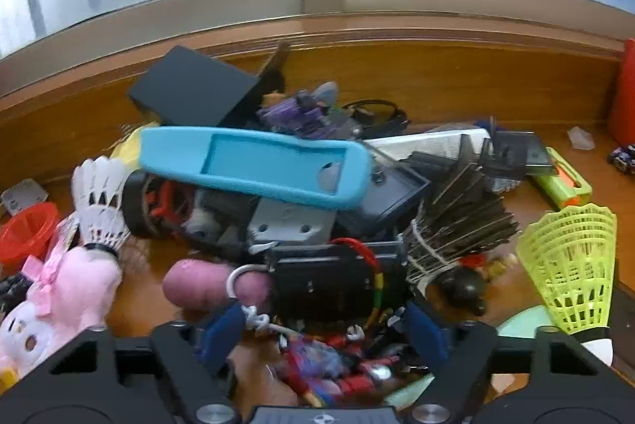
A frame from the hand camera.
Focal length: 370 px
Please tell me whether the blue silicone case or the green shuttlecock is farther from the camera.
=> blue silicone case
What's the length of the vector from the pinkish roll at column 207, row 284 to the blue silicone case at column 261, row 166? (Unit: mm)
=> 68
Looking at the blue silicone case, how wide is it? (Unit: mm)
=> 35
